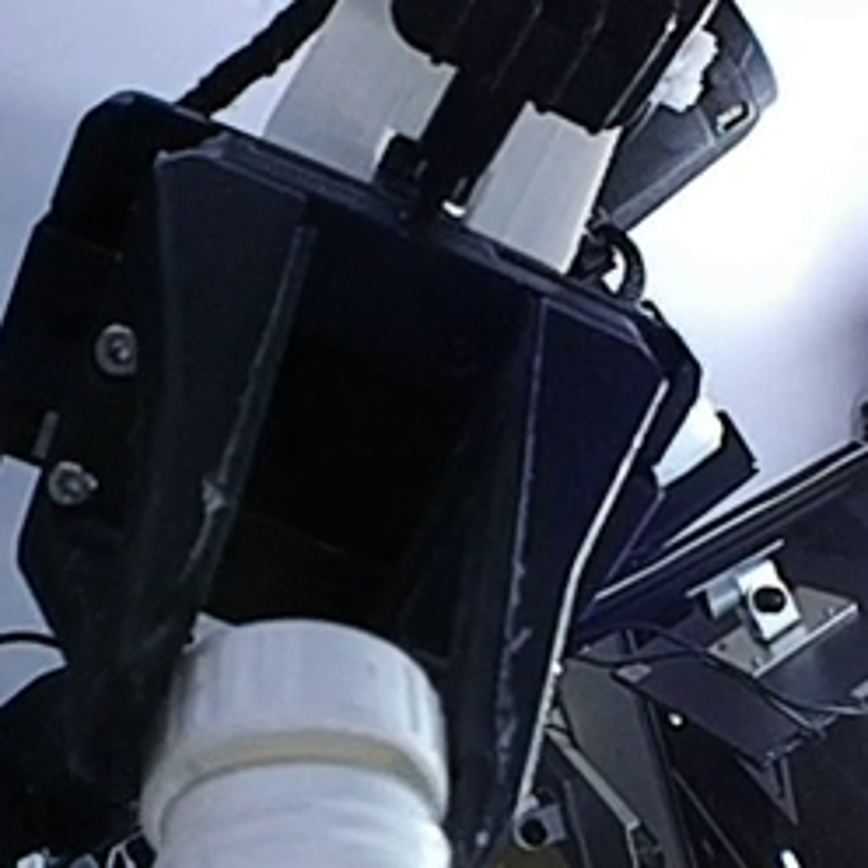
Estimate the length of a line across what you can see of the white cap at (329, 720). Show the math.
Actual size ≈ 2.6 cm
Edges: (163, 733), (439, 713)
Size in pixels = √((439 − 163)² + (733 − 713)²) = 277 px
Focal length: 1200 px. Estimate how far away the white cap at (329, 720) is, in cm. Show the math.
Distance from the camera = focal length × actual size / size in pixels = 1200 × 2.6 / 277 = 11.3 cm
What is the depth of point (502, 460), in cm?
13.5
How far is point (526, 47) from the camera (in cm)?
13.5
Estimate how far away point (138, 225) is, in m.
0.148
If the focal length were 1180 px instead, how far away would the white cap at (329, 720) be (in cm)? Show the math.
Distance from the camera = focal length × actual size / size in pixels = 1180 × 2.6 / 277 = 11.1 cm
